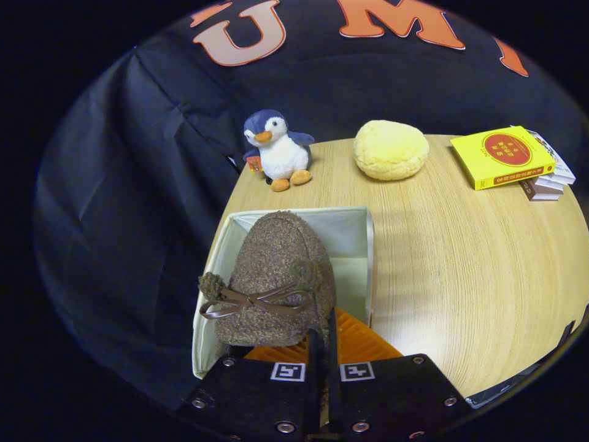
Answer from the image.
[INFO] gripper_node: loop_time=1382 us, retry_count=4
Looking at this photo, what's the depth of the slipper-like shoe at (x=278, y=279) in m? A rough figure will do. Answer: 0.13
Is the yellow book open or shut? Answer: Shut
the plush penguin at (x=277, y=150) vs the point at (x=355, y=344), which is further away Answer: plush penguin
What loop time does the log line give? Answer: 1382 us
Between the point at (x=296, y=229) and the round yellow bun-shaped cushion at (x=391, y=150), what's the distance in m? A rough figure will do. Answer: 0.30
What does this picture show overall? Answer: A fisheye view from a gripper shows a brown tweed item with a bow at a pale open bin on a wooden table, with a plush penguin, a round yellow cushion and some books behind it.
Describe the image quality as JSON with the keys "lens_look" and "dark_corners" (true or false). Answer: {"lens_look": "wide-angle fisheye", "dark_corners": true}
